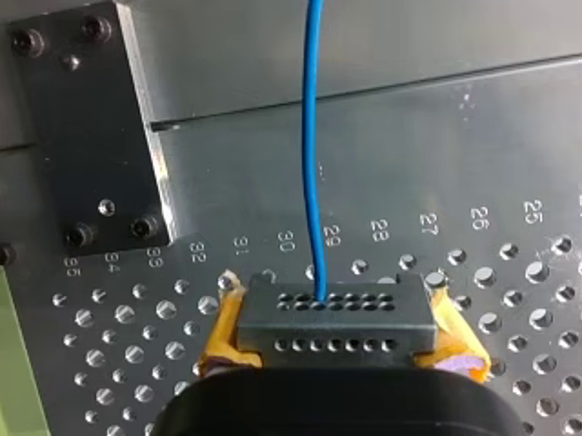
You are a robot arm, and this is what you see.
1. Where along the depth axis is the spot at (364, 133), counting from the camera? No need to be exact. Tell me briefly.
0.22 metres, roughly.
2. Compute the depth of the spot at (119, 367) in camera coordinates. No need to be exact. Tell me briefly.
Estimated at 0.26 metres.
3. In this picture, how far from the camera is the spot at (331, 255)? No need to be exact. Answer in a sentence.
It's about 0.23 metres away.
